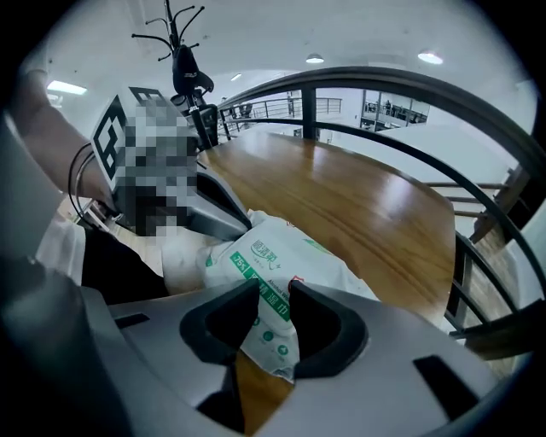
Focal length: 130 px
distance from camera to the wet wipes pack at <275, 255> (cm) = 12.1
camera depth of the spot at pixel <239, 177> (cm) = 34.5
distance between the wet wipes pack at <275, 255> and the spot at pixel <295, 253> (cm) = 2.1
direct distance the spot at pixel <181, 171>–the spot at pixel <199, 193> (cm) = 3.2
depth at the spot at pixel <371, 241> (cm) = 16.4
